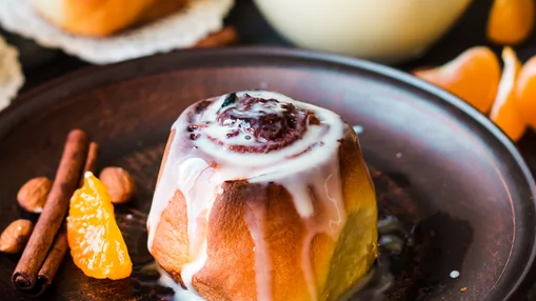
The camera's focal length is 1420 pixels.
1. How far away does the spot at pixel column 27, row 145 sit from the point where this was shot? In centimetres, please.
It's roughly 47.7 cm from the lens.
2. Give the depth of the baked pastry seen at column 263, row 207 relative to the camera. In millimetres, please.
Around 412 mm.
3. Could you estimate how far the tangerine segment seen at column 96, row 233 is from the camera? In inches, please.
I'd say 17.3 in.
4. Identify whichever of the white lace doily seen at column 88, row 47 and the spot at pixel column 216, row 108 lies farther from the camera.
Probably the white lace doily seen at column 88, row 47.
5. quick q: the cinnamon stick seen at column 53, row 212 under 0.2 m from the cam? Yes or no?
no
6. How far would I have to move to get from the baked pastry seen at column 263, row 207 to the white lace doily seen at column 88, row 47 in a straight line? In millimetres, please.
Just about 204 mm.
